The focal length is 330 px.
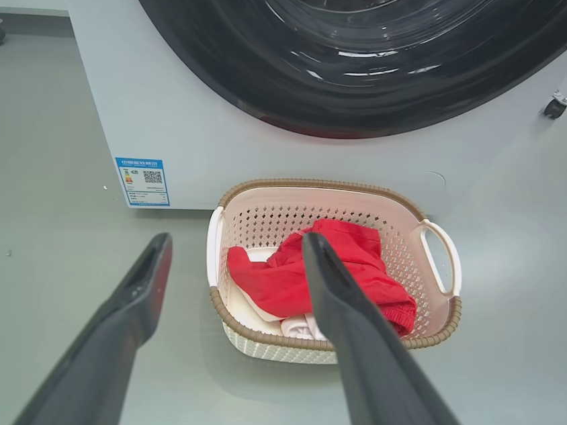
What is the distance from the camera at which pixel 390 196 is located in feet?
1.633

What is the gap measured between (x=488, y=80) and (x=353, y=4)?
0.595 feet

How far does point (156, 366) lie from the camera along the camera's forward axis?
1.399ft

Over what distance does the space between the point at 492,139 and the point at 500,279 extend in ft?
1.015

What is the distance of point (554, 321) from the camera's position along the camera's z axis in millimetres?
652

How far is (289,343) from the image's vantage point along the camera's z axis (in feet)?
1.148

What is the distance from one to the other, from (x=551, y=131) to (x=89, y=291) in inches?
55.50

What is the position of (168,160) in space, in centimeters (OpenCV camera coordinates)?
(-17.5, -8.0, 49.2)

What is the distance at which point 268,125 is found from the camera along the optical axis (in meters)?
0.461

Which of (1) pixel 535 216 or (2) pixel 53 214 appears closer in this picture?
(2) pixel 53 214

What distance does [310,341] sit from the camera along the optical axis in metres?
0.348

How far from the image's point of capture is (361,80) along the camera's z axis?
410 mm

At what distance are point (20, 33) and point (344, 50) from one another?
1149mm

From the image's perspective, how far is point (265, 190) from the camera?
18.91 inches

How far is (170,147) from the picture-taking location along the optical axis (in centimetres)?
47.3

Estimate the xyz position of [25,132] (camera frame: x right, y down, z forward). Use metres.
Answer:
(-0.583, -0.185, 0.674)

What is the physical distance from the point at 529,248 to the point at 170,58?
32.05 inches

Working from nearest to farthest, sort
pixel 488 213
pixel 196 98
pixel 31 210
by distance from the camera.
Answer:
pixel 196 98 < pixel 31 210 < pixel 488 213

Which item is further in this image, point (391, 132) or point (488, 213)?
point (488, 213)

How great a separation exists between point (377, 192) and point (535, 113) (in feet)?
0.798

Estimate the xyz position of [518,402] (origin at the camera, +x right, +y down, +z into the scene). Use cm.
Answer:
(36.4, 29.5, 52.4)

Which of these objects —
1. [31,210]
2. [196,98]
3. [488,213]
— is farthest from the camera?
[488,213]

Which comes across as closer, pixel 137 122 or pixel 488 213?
pixel 137 122
